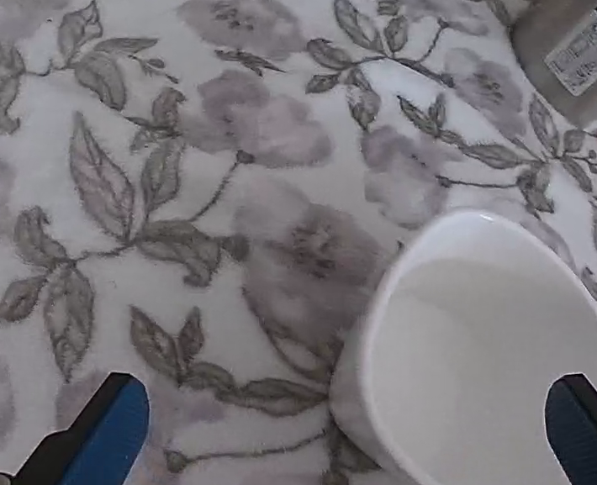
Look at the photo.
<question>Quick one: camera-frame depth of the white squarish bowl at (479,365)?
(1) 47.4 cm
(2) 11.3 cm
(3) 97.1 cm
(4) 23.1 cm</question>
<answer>4</answer>
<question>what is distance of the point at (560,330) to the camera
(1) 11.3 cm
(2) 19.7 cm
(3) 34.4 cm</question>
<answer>2</answer>
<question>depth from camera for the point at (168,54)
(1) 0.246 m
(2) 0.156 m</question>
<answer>1</answer>
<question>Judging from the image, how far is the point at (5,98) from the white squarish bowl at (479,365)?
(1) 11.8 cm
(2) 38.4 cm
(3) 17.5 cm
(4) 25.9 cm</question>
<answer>4</answer>
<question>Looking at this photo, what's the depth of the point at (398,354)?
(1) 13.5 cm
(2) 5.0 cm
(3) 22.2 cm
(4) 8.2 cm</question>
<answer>3</answer>
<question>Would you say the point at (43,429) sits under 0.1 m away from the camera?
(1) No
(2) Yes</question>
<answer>1</answer>
